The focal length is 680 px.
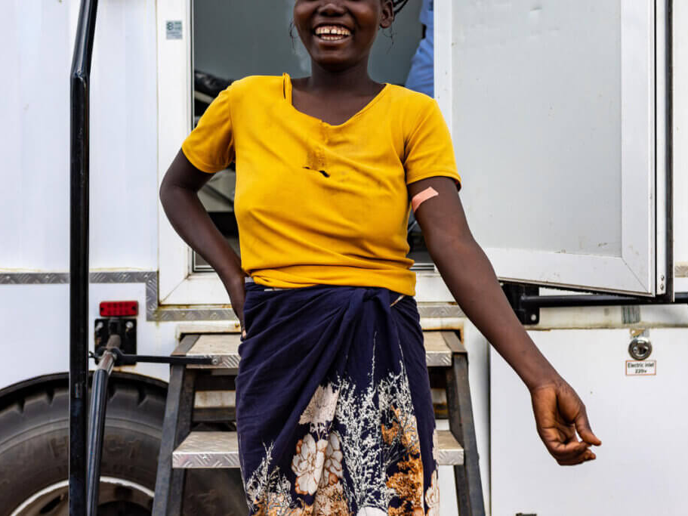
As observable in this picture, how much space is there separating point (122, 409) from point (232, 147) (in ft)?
4.68

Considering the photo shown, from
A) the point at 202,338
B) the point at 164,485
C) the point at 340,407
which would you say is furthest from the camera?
the point at 202,338

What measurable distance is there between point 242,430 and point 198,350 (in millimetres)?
1086

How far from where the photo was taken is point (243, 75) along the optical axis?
369 centimetres

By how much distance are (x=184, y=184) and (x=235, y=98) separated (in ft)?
0.84

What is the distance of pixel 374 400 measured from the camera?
1.10 m

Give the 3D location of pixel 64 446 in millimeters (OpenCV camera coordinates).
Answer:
(-971, 654, 2341)

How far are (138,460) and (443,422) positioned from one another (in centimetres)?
107

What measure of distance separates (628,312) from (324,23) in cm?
170

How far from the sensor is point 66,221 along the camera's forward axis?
2.34 meters

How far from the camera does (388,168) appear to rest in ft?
3.72

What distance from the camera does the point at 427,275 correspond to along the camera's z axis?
7.96ft

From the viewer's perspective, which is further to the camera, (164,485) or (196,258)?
(196,258)

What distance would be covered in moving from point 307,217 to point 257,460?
413 mm

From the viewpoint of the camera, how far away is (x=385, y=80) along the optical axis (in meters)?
3.74

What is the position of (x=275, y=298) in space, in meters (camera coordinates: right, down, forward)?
(-0.11, 0.07, 1.13)

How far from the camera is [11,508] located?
2.32 meters

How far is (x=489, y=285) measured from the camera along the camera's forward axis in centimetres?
108

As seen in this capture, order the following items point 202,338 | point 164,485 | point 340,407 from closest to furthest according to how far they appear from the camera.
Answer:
1. point 340,407
2. point 164,485
3. point 202,338

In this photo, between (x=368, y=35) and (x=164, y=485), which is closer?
(x=368, y=35)

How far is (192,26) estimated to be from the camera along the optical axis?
94.7 inches

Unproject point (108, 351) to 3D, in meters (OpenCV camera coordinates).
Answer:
(-0.75, 0.30, 2.15)

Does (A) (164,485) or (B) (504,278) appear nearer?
(A) (164,485)
